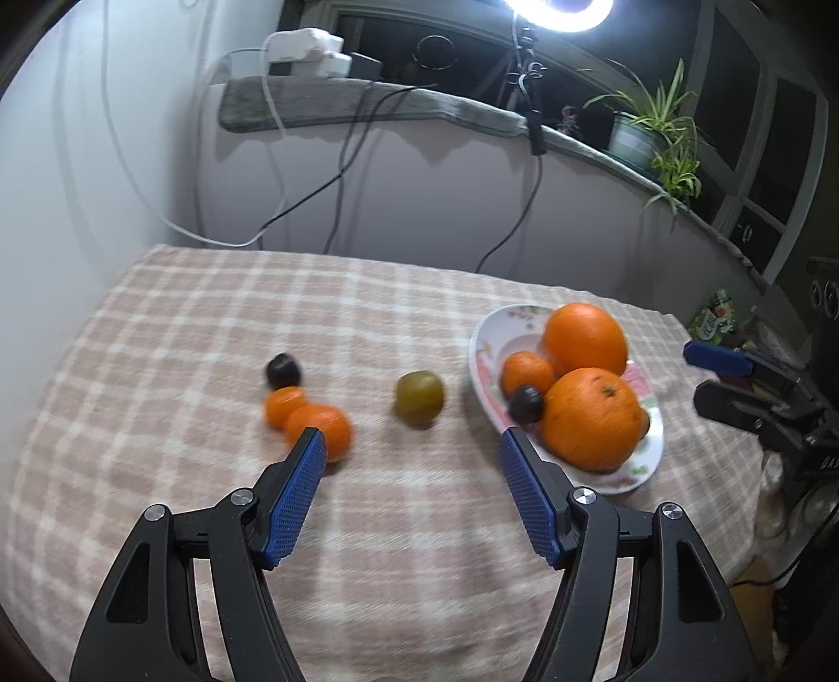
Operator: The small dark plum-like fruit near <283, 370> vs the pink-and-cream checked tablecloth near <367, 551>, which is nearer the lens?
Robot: pink-and-cream checked tablecloth
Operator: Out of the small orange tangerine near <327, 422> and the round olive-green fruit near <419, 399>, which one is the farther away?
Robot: round olive-green fruit
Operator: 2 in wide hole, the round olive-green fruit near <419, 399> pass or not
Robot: yep
